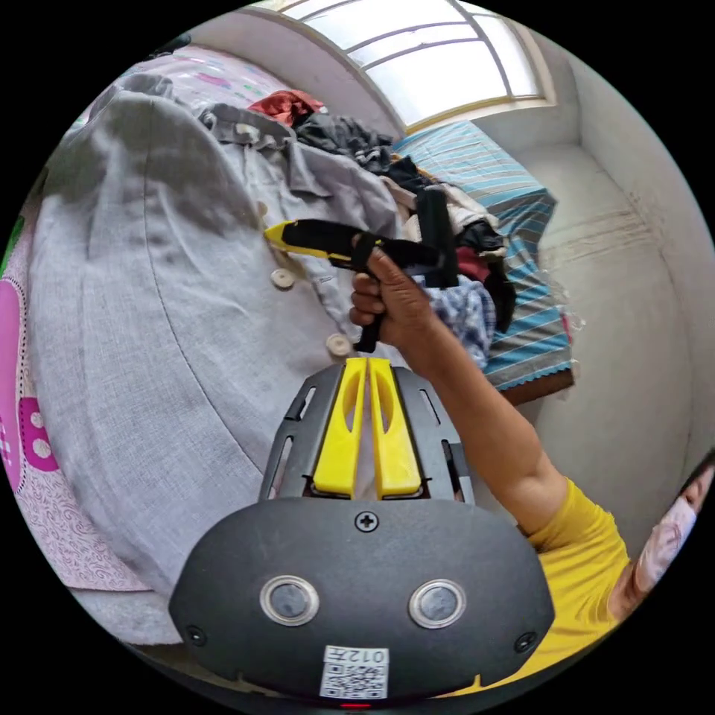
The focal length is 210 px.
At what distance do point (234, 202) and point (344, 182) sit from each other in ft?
0.808

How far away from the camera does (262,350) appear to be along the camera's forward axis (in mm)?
170

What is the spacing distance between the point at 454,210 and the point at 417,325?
791 mm

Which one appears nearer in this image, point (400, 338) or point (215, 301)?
point (215, 301)

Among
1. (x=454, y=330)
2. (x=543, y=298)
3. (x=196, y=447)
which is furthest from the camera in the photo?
(x=543, y=298)

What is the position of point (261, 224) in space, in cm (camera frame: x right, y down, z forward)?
(-12.6, -17.4, 21.1)

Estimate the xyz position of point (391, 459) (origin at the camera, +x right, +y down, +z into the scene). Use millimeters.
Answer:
(10, 34, 70)

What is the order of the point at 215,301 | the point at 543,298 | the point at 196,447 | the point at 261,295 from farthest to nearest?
1. the point at 543,298
2. the point at 261,295
3. the point at 215,301
4. the point at 196,447

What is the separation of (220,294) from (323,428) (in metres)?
0.152

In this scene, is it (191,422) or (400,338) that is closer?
(191,422)

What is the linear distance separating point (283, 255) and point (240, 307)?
11.3 cm

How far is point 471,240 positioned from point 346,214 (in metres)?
0.557

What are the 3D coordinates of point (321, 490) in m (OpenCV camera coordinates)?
(-0.014, 0.042, 0.062)

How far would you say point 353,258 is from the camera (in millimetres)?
170

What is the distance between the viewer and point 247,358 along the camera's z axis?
153 mm

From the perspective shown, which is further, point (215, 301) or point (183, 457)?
point (215, 301)

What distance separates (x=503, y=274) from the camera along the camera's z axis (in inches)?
29.11

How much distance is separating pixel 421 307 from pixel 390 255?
58mm

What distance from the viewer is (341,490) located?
0.201 feet

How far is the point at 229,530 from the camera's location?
0.040m

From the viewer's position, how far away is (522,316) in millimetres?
906

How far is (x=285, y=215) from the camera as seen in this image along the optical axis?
25.5 cm

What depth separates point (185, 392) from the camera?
0.109 metres
